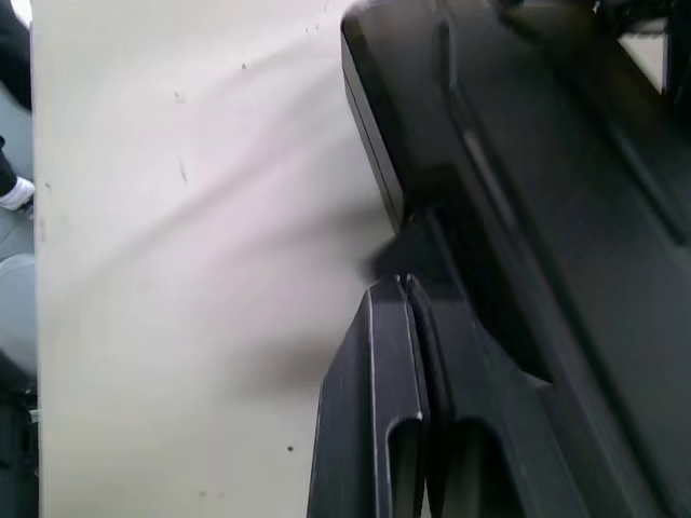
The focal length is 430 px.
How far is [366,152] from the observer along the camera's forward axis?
5.70 inches

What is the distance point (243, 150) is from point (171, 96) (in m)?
0.042

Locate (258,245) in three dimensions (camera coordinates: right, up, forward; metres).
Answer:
(-0.026, 0.004, 0.135)

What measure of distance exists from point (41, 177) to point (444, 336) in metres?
0.156

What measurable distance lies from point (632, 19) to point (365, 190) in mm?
87

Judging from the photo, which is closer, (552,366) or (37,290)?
(552,366)

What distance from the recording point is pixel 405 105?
115 mm

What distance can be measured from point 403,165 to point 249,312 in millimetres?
61

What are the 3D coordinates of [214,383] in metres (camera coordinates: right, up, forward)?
(-0.035, -0.035, 0.118)

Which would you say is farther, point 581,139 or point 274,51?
point 274,51

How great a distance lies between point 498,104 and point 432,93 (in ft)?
0.057

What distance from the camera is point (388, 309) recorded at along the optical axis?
0.250 feet

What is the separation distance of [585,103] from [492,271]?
51 millimetres

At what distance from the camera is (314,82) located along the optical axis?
16.0 centimetres

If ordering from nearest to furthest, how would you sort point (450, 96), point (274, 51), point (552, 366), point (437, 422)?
point (437, 422), point (552, 366), point (450, 96), point (274, 51)

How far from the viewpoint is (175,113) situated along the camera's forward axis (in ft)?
0.523

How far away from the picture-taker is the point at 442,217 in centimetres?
10.2

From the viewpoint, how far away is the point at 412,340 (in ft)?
0.228

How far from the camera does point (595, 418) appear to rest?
75 millimetres

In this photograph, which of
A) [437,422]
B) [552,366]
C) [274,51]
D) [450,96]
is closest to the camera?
[437,422]

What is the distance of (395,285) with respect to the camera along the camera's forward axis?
8.5 cm

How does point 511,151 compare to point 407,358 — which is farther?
point 511,151

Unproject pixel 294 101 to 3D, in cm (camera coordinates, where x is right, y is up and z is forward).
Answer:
(-1.7, 5.8, 15.7)
